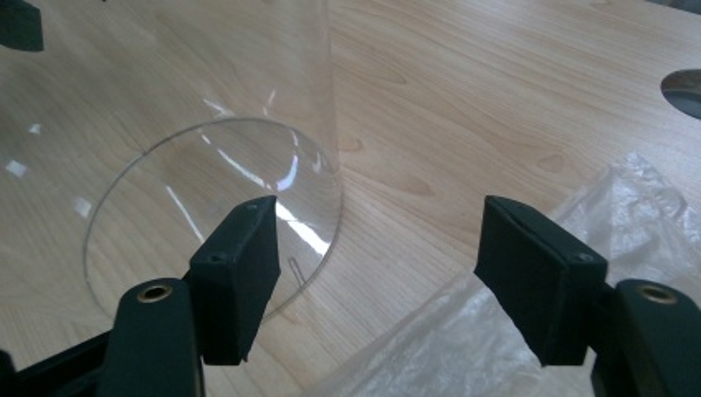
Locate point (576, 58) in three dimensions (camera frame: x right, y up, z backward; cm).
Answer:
(15.3, 9.4, -24.1)

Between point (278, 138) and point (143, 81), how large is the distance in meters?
0.13

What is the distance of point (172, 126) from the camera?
9.39 inches

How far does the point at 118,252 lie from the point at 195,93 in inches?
4.90

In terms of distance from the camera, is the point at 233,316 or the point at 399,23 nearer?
the point at 233,316

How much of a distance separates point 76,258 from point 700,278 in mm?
282

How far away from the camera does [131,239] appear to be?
0.19m

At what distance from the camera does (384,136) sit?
0.22m

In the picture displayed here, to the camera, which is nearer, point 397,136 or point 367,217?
point 367,217

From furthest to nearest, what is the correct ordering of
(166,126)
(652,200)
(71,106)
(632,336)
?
(71,106) → (166,126) → (652,200) → (632,336)

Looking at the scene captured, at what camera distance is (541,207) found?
18.0cm

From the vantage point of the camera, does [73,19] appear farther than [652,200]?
Yes

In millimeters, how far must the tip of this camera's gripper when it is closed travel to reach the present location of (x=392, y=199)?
79

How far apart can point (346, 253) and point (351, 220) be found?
19mm

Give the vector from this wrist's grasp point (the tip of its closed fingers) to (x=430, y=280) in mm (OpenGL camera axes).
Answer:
(28, -31, -51)

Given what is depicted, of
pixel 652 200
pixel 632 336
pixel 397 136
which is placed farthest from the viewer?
pixel 397 136

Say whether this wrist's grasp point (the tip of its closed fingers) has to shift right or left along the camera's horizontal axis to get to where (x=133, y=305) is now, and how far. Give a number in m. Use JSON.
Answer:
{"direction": "left", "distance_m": 0.044}

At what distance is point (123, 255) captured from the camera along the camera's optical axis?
0.610 ft

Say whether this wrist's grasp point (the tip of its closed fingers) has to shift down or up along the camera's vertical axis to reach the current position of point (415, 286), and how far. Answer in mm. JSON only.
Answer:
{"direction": "down", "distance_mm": 34}

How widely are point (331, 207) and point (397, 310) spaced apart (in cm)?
6.3

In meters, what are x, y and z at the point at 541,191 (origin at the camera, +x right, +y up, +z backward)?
(0.099, 0.004, -0.185)

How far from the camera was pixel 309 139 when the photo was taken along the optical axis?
220mm

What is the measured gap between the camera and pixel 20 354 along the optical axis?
0.16m

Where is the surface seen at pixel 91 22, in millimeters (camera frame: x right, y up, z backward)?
(-237, 162, -328)

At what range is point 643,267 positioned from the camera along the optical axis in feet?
0.46

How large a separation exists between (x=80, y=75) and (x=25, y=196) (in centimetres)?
11.8

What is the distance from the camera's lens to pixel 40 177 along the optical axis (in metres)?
0.22
